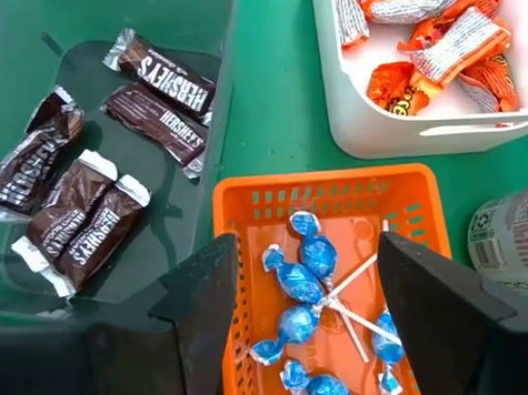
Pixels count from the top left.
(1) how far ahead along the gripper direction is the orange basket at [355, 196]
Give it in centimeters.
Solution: ~9.4 cm
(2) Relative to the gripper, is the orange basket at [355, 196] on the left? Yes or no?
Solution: No
